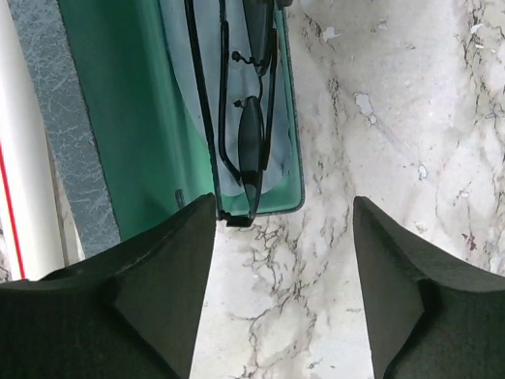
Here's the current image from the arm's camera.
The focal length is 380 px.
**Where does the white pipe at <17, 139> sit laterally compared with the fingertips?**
13.2 cm to the left

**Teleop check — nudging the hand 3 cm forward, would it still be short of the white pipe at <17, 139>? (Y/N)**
Y

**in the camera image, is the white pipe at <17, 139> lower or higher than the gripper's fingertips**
higher

